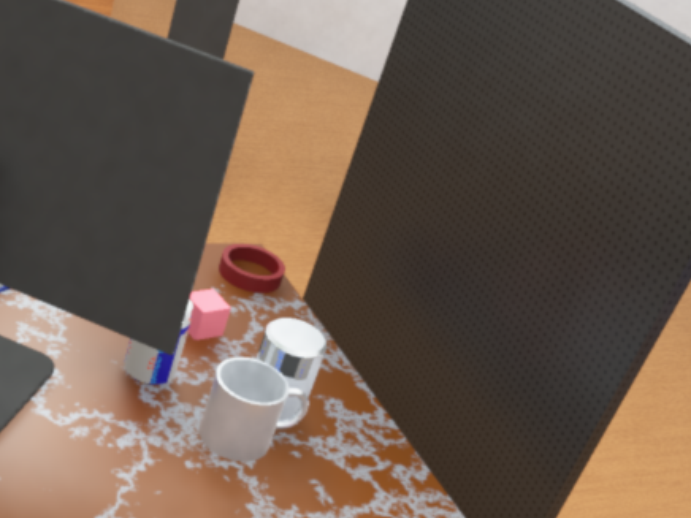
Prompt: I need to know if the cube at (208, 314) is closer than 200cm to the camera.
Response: yes

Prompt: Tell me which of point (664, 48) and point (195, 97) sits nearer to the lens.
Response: point (195, 97)

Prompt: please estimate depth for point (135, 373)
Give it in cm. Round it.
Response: 128

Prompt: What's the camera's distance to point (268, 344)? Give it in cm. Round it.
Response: 127

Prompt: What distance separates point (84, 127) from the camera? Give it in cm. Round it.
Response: 103

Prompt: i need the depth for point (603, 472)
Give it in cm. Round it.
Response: 261

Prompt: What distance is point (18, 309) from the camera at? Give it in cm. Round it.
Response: 134

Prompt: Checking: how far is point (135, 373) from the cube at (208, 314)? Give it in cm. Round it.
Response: 15

